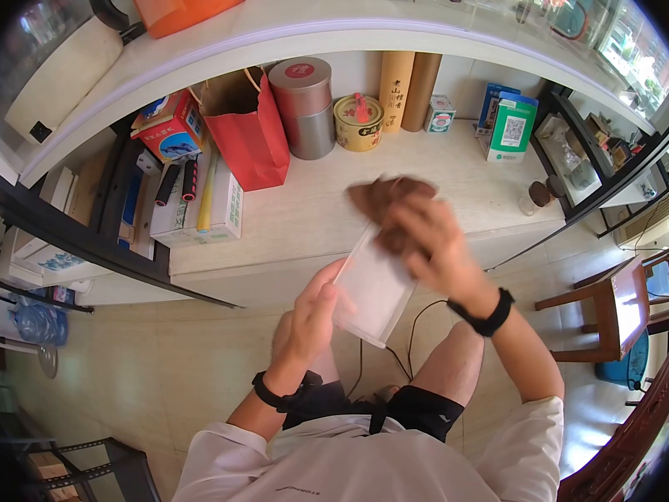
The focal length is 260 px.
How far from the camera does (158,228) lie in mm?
384

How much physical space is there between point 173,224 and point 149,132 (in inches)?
7.05

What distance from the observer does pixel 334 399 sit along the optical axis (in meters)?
0.509

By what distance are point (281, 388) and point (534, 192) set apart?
0.575 meters

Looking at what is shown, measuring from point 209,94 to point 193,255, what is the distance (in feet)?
0.984

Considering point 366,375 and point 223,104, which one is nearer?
point 223,104

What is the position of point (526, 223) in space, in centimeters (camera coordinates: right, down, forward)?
(42.9, -5.9, 45.3)

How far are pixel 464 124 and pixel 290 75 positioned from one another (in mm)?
433

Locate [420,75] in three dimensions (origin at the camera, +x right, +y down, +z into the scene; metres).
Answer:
(0.160, -0.322, 0.372)

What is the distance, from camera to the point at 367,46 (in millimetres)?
117

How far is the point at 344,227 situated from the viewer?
1.470 ft

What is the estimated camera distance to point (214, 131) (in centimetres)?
31.1

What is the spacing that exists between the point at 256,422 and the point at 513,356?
0.364m

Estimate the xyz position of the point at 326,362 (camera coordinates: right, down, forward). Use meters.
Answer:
(-0.018, 0.270, 0.582)

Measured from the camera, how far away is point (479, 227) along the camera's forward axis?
0.439m

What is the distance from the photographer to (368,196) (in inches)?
12.00

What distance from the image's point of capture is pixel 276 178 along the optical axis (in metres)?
0.464

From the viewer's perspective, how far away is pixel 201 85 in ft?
1.006

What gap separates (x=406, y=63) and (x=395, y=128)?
0.574 ft
